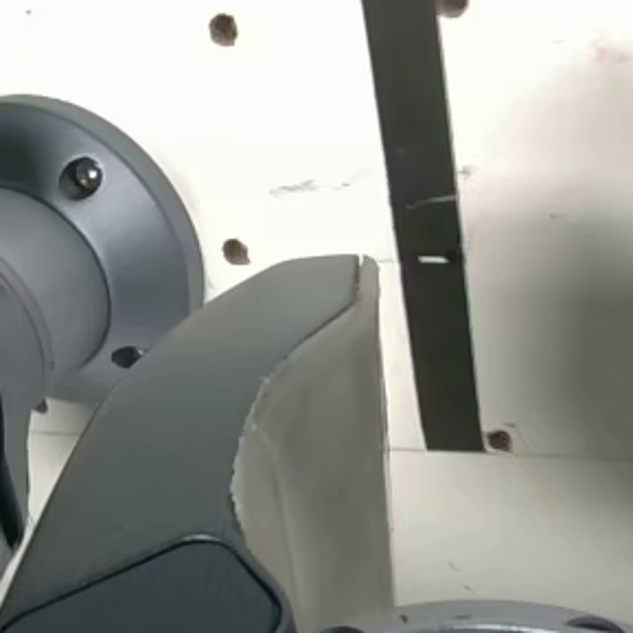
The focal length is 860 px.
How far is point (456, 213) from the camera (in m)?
0.245
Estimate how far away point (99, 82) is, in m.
0.253
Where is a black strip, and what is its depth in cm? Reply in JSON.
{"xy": [426, 215], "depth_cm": 24.8}
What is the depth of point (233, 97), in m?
0.245
